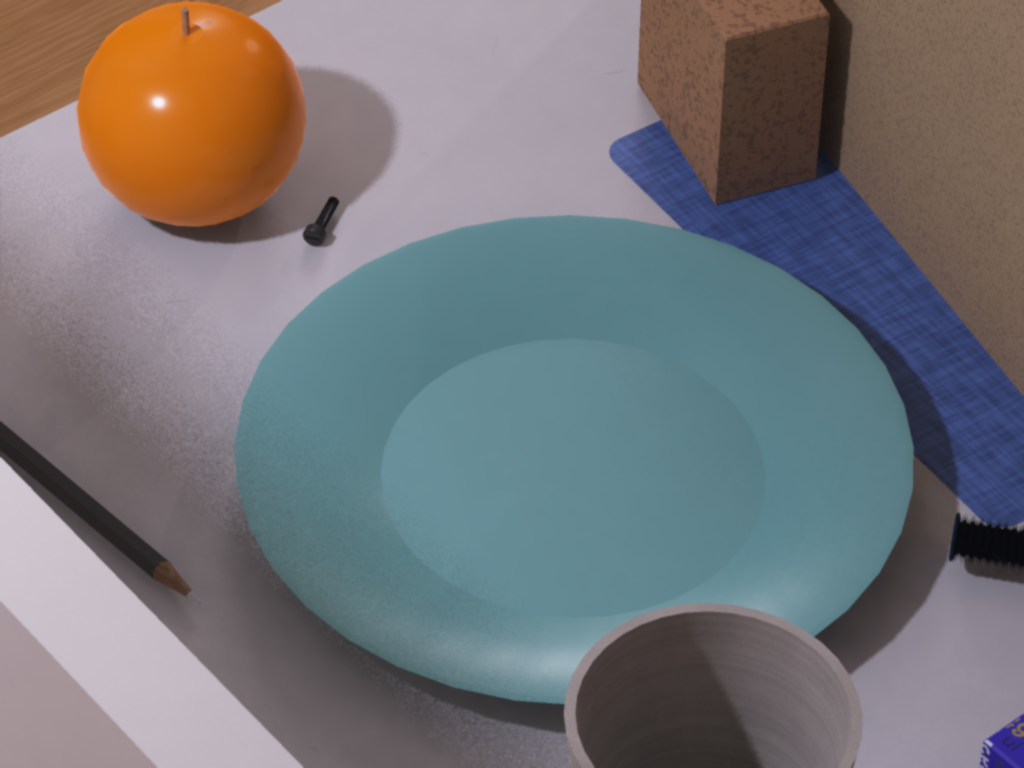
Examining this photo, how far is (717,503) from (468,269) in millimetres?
124

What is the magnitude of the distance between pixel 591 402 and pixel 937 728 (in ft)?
0.542

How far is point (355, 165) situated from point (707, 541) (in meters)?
0.211

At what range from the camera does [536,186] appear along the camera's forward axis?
129.0 cm

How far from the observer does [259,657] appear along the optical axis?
3.739 ft

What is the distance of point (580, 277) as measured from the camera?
1241mm

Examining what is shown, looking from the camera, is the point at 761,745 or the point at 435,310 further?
the point at 435,310

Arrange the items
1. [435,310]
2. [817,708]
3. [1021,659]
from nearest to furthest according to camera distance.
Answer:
[817,708], [1021,659], [435,310]

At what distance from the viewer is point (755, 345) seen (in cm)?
122.1

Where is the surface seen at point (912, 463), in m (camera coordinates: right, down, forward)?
(0.124, 0.025, 1.175)

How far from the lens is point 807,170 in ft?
4.228

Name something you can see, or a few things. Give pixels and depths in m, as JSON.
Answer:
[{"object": "bolt", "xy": [317, 229], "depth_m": 1.263}, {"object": "box", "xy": [737, 87], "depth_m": 1.249}]

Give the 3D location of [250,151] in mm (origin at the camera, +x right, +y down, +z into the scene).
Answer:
(-85, -76, 1234)

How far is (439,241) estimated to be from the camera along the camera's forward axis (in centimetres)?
124.5

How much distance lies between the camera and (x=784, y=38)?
4.073 ft

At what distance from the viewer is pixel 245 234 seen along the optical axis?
50.07 inches

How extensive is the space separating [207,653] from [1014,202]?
288 millimetres
